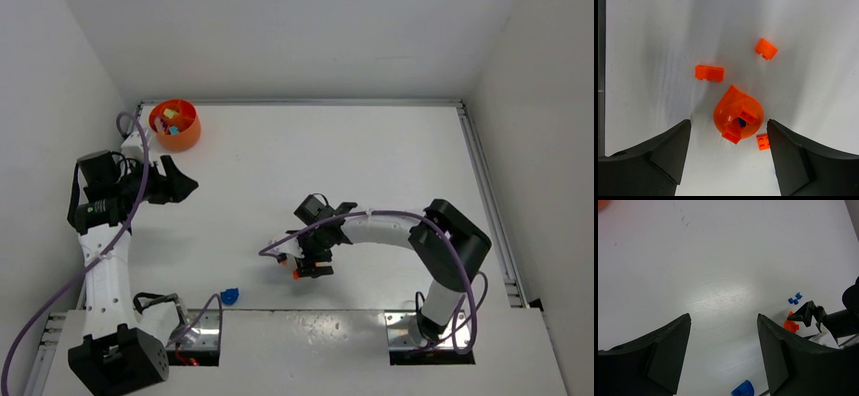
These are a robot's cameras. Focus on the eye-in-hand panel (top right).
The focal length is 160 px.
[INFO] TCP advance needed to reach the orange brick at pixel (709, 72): 0.023 metres
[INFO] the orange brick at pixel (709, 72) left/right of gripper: Left
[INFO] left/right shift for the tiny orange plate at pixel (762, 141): Right 0.034 metres
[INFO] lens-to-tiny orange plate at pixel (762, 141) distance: 0.160 metres
